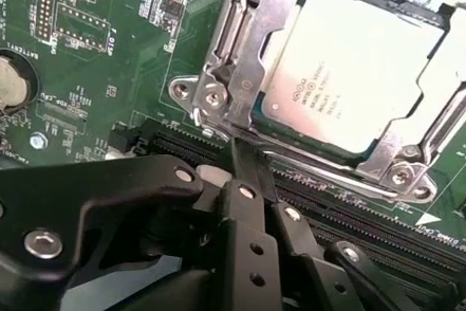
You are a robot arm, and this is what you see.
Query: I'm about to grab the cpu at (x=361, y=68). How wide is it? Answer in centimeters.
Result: 4.4 centimeters.
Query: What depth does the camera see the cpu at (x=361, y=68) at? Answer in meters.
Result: 0.127 meters.
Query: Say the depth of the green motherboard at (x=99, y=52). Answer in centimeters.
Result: 15.3 centimeters.
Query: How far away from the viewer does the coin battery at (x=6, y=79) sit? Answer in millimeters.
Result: 161 millimeters.
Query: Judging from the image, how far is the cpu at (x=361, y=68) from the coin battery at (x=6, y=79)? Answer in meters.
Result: 0.130 meters.
